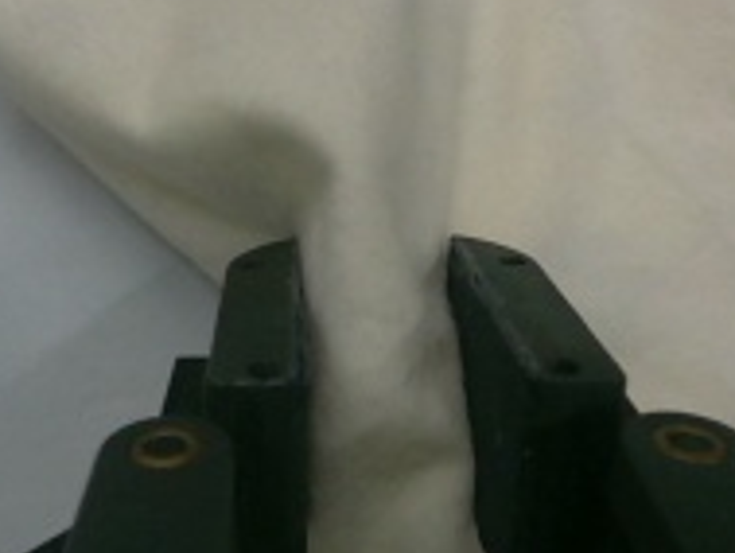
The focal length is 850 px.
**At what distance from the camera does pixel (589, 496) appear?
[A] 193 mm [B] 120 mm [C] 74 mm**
C

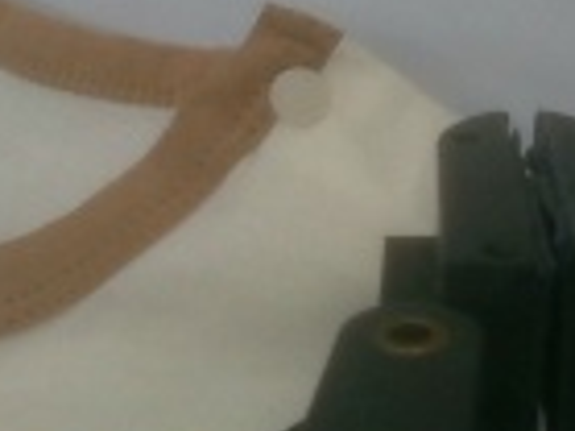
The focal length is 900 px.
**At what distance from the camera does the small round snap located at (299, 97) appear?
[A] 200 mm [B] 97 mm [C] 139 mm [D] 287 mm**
C

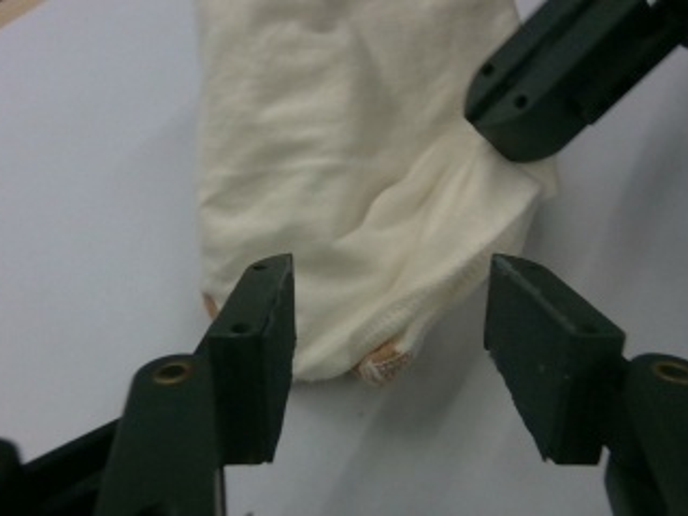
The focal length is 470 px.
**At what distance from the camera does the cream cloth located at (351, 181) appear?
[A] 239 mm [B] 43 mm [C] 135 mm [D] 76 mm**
C

